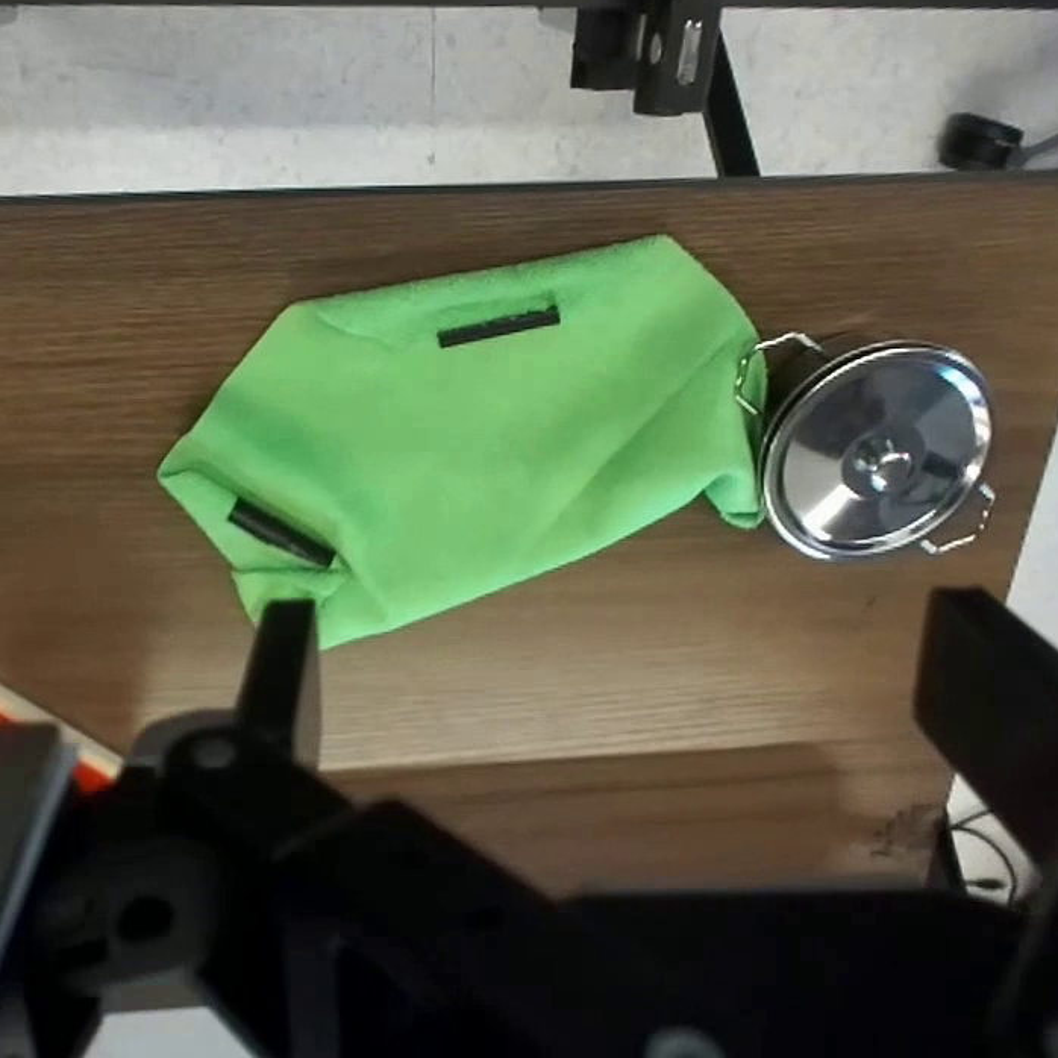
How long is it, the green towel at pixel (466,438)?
247 millimetres
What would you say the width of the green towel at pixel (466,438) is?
132 millimetres
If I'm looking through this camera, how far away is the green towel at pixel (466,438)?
462 millimetres
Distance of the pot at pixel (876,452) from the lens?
440 millimetres
